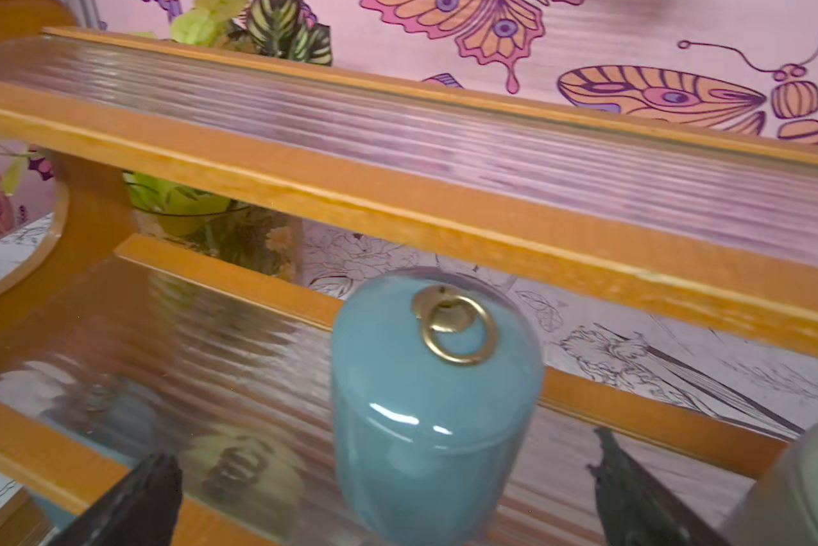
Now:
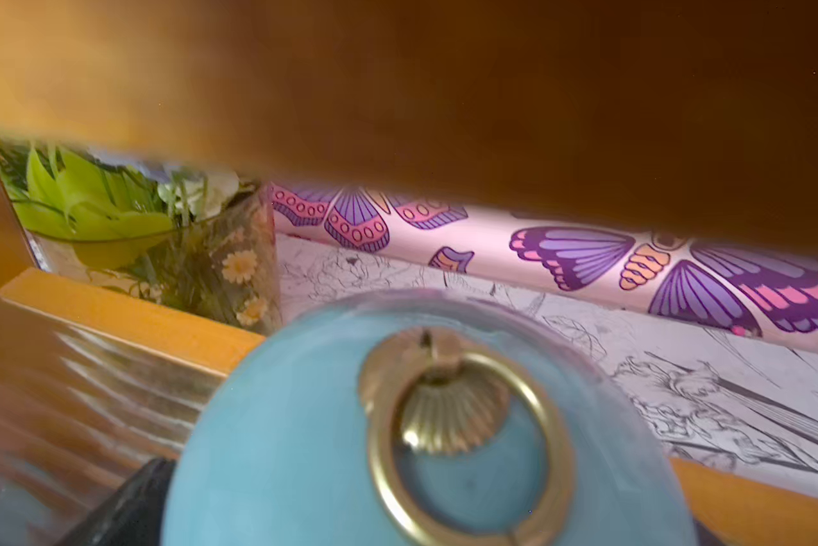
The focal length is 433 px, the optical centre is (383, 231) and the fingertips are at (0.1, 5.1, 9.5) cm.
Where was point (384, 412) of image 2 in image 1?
[425, 318]
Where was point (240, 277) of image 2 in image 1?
[279, 246]
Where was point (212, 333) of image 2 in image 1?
[278, 286]
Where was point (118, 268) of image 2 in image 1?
[184, 235]
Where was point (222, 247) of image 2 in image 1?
[266, 224]
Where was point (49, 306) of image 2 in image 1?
[154, 262]
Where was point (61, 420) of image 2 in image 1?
[166, 339]
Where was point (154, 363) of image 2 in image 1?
[237, 305]
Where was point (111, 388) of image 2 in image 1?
[198, 320]
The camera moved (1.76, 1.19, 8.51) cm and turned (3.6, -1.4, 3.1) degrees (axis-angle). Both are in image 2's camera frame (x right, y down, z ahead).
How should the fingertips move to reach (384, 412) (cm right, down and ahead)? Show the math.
Same point in image 1: (425, 318)
Lens distortion: small
Without the rotation = (425, 318) rotated by (-3.6, 1.4, -3.1) degrees = (442, 344)
Parallax in y = 344 - 412 = -68 px
Pixels from centre = 344 - 231 = 113 px
Depth = (focal length · move down - pixels from centre · move ahead) / parallax = (433 · 1.19 - 113 · 8.51) / (-68) = (515.27 - 961.63) / (-68) = -446.36 / (-68) = 6.6 cm
Right of the camera = (x - centre x) · depth / focal length = (384 - 383) · 6.6 / 433 = 0.0 cm
Down from the camera = (y - centre y) · depth / focal length = (412 - 231) · 6.6 / 433 = 2.8 cm
From the fingertips = (right, down, depth) - fingertips = (0.0, 2.8, 6.6) - (0.1, 5.1, 9.5) = (-0.1, -2.3, -2.9) cm
Between the fingers? no
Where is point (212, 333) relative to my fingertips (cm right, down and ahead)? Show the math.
Same point in image 1: (278, 286)
Lens distortion: small
Without the rotation = (278, 286) rotated by (-3.6, 1.4, -3.1) degrees = (292, 319)
Parallax in x = 292 - 212 = 80 px
Pixels from centre = 292 - 383 = -91 px
Depth = (focal length · move right - pixels from centre · move ahead) / parallax = (433 · 1.76 - (-91) · 8.51) / 80 = (762.08 - (-774.41)) / 80 = 1536.49 / 80 = 19.2 cm
Right of the camera ≈ -7.6 cm
Down from the camera ≈ 4.2 cm
From the fingertips = (right, down, depth) - fingertips = (-7.6, 4.2, 19.2) - (0.1, 5.1, 9.5) = (-7.7, -0.9, 9.7) cm
Between the fingers? no
